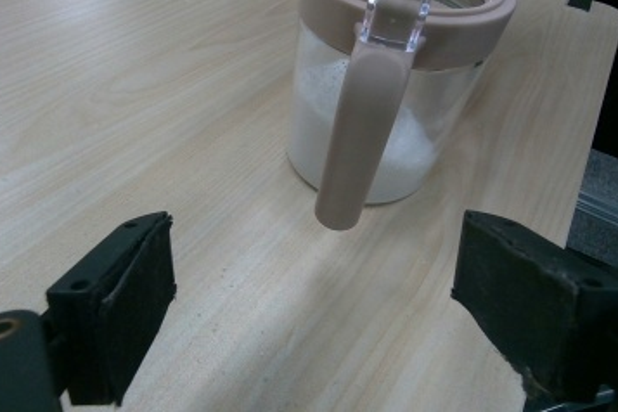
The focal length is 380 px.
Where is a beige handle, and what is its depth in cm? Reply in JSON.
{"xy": [378, 70], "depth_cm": 10.7}
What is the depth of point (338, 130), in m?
0.12
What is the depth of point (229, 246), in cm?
16.9
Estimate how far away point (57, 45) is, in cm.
26.0
